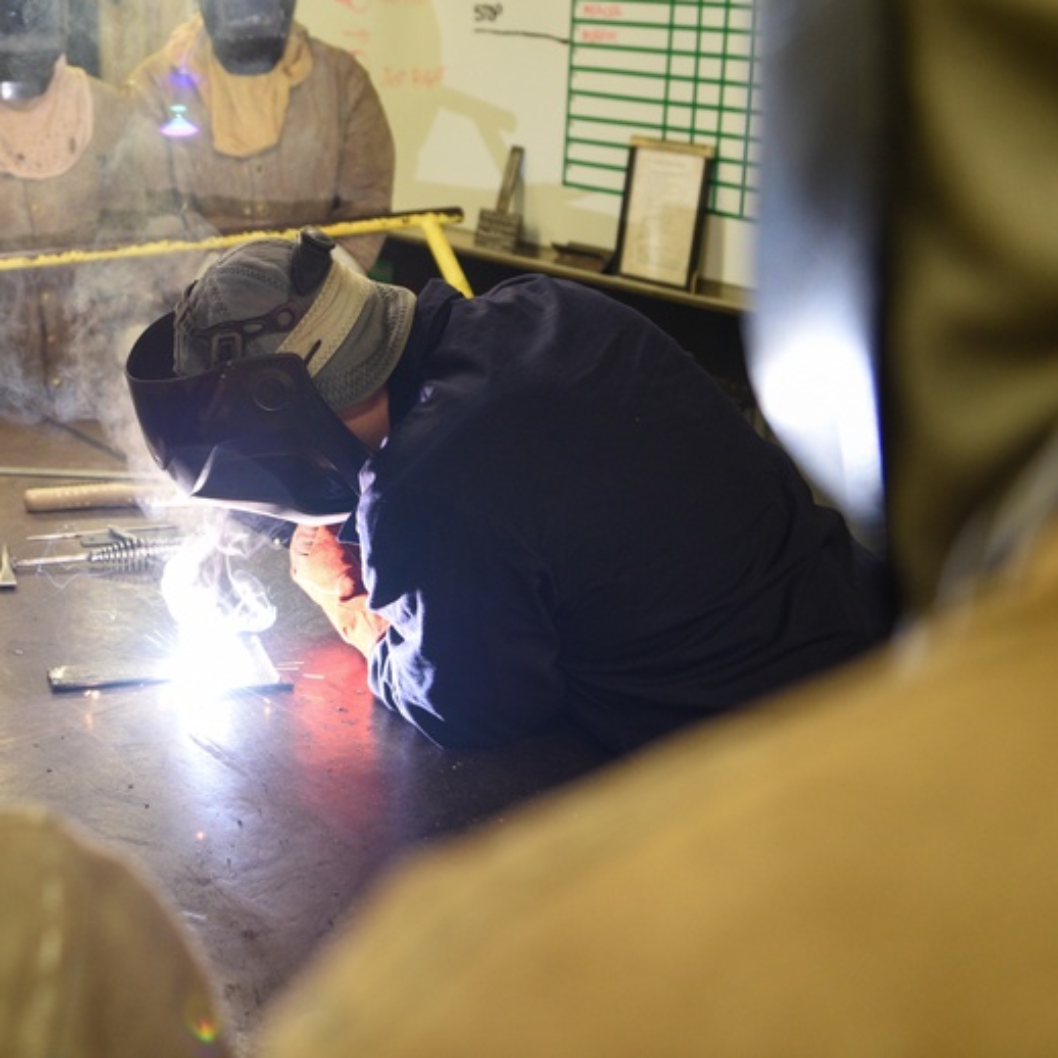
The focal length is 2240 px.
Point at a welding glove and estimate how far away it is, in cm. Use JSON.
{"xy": [335, 585], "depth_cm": 232.5}
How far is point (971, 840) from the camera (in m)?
0.970
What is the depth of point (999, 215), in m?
1.031
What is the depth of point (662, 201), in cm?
326.5
